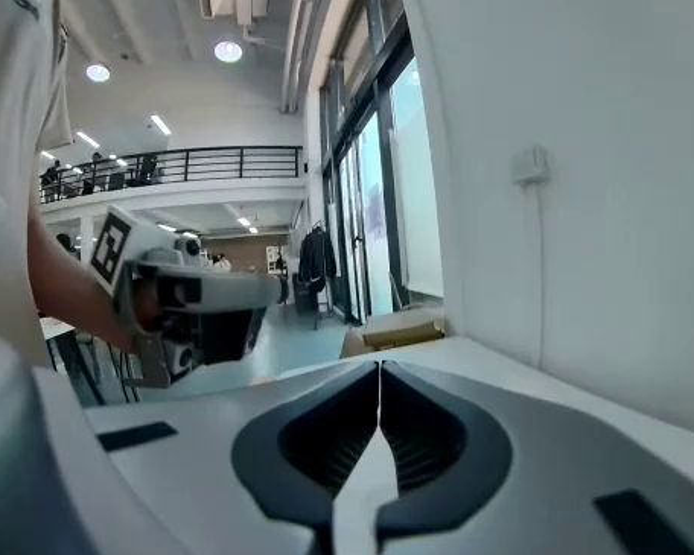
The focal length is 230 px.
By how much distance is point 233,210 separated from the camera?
4.796 metres

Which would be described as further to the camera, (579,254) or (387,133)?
(387,133)

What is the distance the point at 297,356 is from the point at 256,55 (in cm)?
588.6

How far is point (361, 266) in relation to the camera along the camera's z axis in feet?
8.621

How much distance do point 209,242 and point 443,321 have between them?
18.193 feet

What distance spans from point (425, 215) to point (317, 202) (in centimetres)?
291.6

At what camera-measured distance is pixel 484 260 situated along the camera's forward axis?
601 mm

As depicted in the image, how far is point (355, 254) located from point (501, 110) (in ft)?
7.690

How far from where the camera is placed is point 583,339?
1.102 feet

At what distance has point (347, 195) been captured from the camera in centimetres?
292.5

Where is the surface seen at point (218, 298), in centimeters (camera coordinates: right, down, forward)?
(-9.6, 1.7, 16.5)

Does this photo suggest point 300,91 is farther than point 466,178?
Yes

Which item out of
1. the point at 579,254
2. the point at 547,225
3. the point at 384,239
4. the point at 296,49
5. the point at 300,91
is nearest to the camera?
the point at 579,254

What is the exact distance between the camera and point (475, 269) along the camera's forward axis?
643mm

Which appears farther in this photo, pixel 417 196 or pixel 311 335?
pixel 311 335

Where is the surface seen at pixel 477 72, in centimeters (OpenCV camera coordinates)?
(37.5, -62.3, 46.1)

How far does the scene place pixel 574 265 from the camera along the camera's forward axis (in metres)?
0.347

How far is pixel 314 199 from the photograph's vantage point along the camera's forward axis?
397.0 centimetres

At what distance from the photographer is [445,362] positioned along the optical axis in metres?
0.573

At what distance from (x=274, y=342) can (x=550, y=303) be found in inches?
121.19

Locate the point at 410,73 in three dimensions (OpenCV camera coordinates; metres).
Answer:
(0.423, -1.528, 1.286)

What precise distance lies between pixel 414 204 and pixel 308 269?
2353 millimetres

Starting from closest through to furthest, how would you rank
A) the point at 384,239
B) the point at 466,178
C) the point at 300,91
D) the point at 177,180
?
the point at 466,178
the point at 384,239
the point at 300,91
the point at 177,180
